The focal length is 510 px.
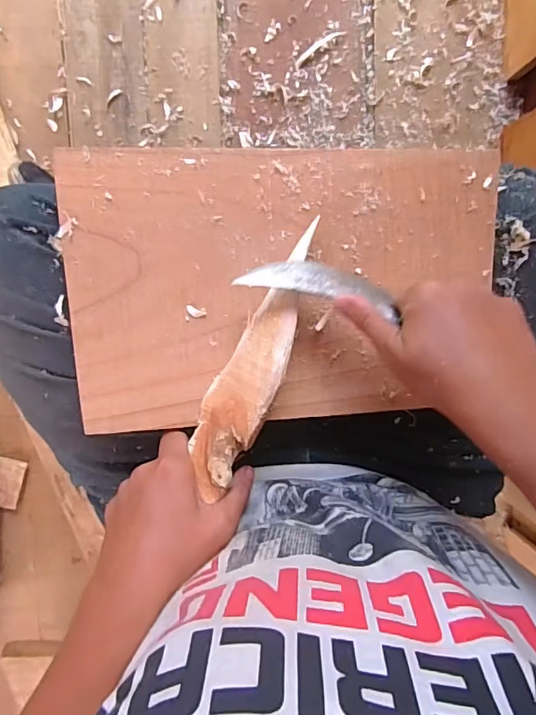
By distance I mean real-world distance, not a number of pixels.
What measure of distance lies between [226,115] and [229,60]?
6.2cm

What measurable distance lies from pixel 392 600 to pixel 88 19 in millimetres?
665

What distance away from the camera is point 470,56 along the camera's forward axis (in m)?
0.61

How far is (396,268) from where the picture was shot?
1.320ft

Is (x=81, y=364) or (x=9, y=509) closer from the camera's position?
(x=81, y=364)

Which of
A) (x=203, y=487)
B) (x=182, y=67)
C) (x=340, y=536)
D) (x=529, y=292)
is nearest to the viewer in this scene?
(x=340, y=536)

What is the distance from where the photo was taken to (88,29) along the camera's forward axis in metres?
0.59

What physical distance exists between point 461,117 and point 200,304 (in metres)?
0.44

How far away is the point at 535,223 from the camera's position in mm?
412

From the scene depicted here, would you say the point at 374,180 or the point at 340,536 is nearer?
the point at 340,536

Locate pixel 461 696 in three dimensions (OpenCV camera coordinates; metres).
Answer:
(0.084, 0.146, 0.222)

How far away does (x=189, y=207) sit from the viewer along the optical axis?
1.222ft

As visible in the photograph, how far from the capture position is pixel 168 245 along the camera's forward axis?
375 mm

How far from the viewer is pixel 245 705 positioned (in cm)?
20.8

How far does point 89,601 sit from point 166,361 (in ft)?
0.56

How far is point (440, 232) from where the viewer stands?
40.1cm

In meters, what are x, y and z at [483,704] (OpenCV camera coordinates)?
(0.092, 0.148, 0.219)

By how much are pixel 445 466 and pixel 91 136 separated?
0.53 m

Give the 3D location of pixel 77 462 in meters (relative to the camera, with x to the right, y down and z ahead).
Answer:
(-0.169, 0.094, 0.456)

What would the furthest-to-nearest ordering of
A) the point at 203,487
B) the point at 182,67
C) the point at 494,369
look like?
the point at 182,67
the point at 203,487
the point at 494,369

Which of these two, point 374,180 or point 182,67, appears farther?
point 182,67

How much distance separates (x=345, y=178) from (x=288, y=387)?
0.540ft

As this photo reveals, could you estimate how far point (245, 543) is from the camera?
342 millimetres
